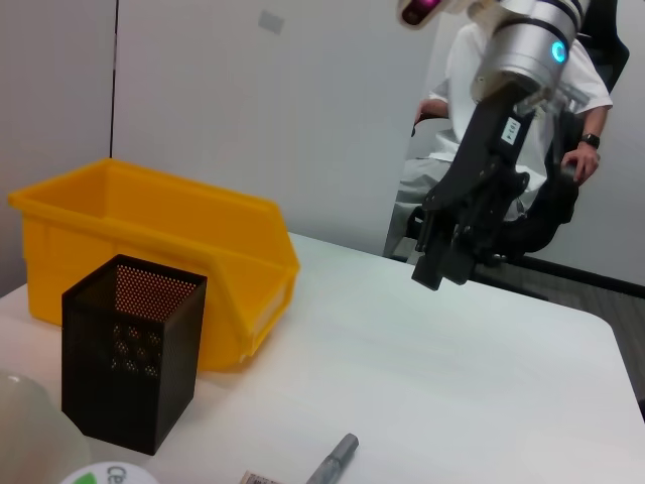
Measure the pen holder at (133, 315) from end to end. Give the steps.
Actual span ≈ 12.9 cm
Edges: (116, 444), (138, 260)
Apparent span = √((138 − 116)² + (444 − 260)²) = 185 px
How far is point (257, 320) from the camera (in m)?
0.502
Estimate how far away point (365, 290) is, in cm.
71.3
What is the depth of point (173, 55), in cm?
79.9
